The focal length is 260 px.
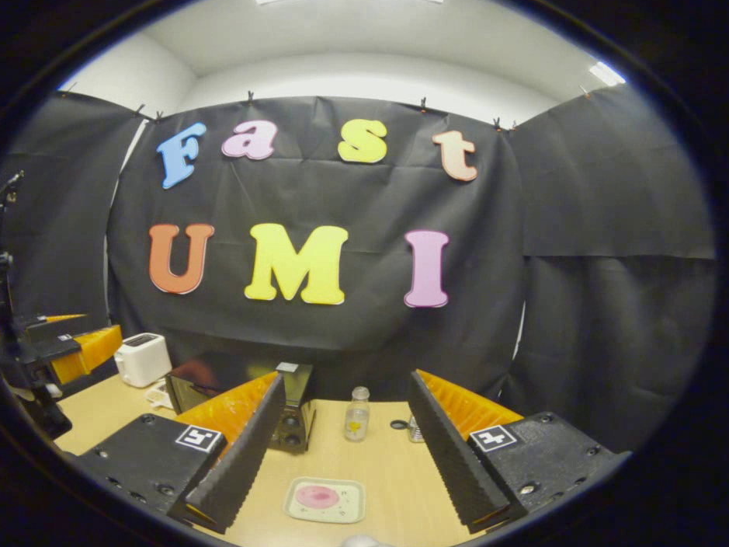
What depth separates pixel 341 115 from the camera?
2.930 ft

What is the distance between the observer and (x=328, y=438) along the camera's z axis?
50.0cm

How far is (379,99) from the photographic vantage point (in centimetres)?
92.4

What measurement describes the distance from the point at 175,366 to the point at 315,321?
59.0 cm

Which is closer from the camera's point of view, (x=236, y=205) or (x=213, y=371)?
(x=213, y=371)

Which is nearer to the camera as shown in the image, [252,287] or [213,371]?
[213,371]

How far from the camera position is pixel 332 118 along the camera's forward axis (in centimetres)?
88.7

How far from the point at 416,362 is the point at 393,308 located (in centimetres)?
24.3

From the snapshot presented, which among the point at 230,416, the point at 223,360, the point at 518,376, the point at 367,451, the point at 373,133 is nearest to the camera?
the point at 230,416

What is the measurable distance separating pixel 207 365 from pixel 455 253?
2.911 feet

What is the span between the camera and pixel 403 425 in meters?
0.577

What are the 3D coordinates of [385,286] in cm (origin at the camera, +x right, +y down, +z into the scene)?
(7.2, 5.0, 84.8)

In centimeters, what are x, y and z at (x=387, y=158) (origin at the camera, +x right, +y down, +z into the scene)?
(10.2, -52.3, 89.4)

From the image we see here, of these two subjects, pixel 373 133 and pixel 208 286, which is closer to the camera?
pixel 208 286

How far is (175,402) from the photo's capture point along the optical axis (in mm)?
385

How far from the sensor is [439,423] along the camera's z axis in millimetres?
88

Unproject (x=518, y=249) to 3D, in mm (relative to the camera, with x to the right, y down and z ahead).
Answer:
(644, -115, 882)

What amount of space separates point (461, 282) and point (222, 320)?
35.26 inches

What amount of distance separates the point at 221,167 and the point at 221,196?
0.165m

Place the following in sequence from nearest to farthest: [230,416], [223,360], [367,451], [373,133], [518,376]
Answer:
[230,416], [367,451], [223,360], [518,376], [373,133]

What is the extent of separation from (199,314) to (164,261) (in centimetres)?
28.1

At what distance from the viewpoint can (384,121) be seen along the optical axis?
909 mm

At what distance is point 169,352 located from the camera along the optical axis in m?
0.659
